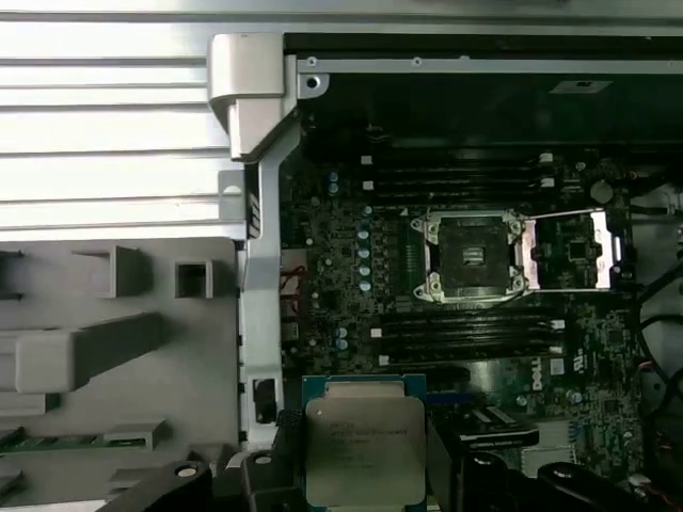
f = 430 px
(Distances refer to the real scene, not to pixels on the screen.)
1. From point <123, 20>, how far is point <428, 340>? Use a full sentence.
The straight-line distance between point <123, 20> and point <428, 340> is 374 millimetres.
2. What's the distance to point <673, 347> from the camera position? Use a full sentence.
The camera sees point <673, 347> at a depth of 374 millimetres.
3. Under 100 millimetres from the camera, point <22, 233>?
No.
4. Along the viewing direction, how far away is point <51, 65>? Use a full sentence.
Point <51, 65> sits 354 millimetres from the camera.
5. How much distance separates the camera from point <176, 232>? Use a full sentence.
Relative to the camera, point <176, 232> sits at a depth of 355 millimetres.
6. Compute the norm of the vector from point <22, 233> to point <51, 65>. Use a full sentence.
The estimated distance from point <51, 65> to point <22, 233> is 143 millimetres.
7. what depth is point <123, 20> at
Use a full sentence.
Point <123, 20> lies at roughly 359 millimetres from the camera.
